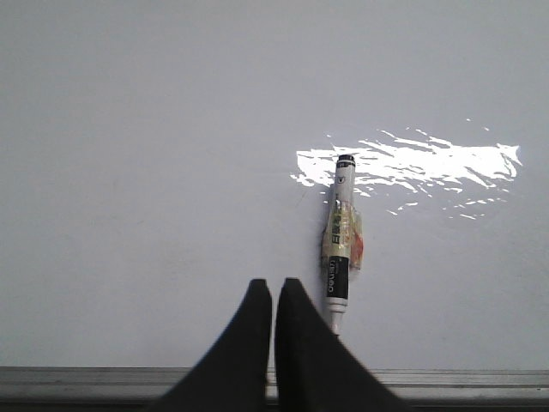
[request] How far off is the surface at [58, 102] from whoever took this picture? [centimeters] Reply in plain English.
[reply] The z-distance from the camera to the surface at [58, 102] is 36.7 centimeters.
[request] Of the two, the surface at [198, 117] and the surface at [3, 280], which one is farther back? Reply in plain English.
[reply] Comparing the surface at [3, 280] and the surface at [198, 117], the more distant object is the surface at [198, 117].
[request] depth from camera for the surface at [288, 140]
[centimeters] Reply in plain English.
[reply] The surface at [288, 140] appears at a camera distance of 36.2 centimeters.
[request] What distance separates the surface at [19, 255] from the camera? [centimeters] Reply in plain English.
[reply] From the lens, the surface at [19, 255] is about 31.3 centimeters away.
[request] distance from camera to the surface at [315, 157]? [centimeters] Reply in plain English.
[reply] The surface at [315, 157] has a depth from the camera of 35.6 centimeters.
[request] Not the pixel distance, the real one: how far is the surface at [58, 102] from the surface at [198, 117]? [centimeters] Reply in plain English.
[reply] Measured in 3D, the distance from the surface at [58, 102] to the surface at [198, 117] is 12.0 centimeters.
